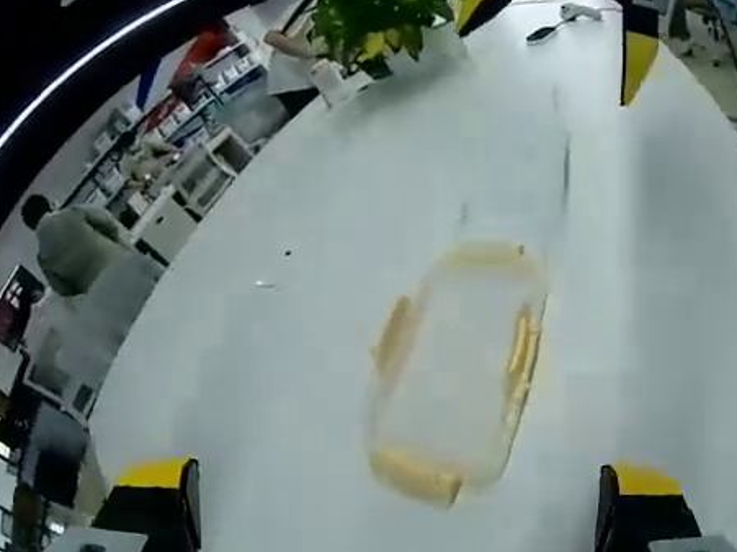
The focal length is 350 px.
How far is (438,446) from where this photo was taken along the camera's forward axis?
0.675ft

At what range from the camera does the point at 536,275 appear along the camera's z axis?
248mm

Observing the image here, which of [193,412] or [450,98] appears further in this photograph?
[450,98]

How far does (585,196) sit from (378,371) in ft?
0.80

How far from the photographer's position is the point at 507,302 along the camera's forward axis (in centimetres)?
24.7

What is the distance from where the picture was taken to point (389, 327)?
0.29m

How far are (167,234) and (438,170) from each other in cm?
279.0

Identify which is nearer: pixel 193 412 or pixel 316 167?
pixel 193 412

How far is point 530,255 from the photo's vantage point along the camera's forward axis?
0.866ft

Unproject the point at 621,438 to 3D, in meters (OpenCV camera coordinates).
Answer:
(0.145, 0.092, 0.143)

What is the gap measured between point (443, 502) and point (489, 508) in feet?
0.10

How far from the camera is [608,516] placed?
0.196 ft

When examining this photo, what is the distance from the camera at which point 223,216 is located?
824 mm

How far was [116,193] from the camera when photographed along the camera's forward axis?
4230 millimetres

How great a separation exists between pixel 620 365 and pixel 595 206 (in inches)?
5.99

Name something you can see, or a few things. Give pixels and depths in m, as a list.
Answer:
- white table (669,278): 0.179 m

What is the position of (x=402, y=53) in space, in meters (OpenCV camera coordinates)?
(0.065, -0.515, 0.672)

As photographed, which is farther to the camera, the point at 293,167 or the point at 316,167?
the point at 293,167
